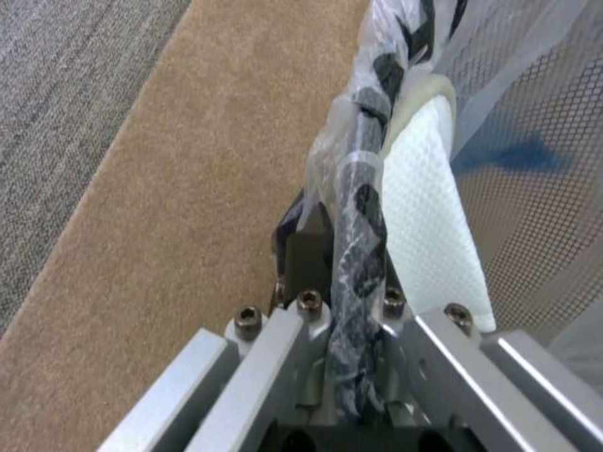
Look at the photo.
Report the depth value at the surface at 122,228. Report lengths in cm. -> roughly 38.3 centimeters
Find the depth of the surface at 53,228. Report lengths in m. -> roughly 0.368 meters
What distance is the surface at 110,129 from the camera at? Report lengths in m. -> roughly 0.419 meters
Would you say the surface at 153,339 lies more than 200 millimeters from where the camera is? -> yep
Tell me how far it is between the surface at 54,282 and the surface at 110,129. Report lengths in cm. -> roughly 16.6 centimeters
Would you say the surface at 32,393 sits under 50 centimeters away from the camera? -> yep
